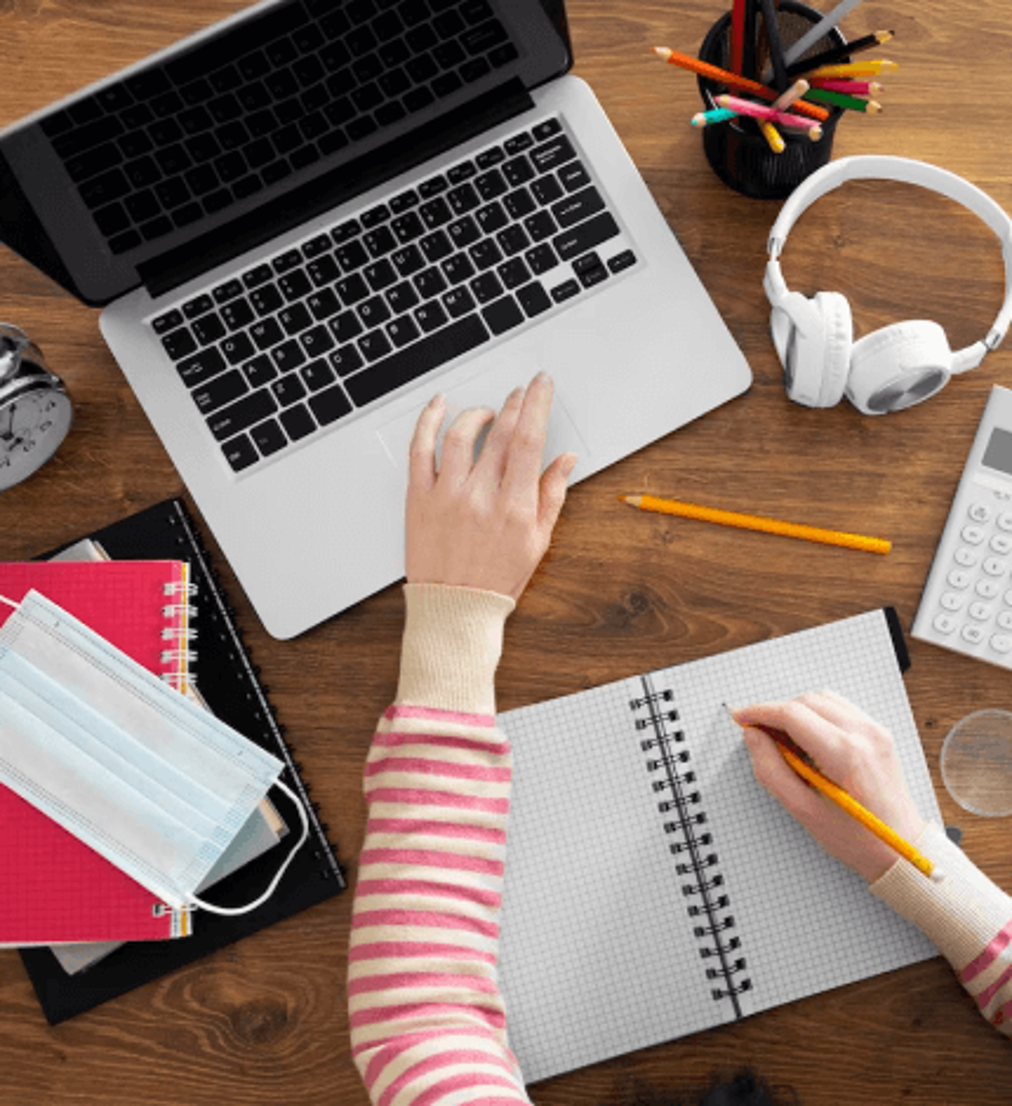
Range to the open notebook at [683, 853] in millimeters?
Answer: 973
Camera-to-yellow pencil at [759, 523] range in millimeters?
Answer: 998
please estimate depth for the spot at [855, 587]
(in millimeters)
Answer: 999
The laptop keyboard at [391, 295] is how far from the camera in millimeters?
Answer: 989
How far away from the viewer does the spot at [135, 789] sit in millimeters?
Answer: 957
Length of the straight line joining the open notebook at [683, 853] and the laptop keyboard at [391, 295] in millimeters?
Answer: 374
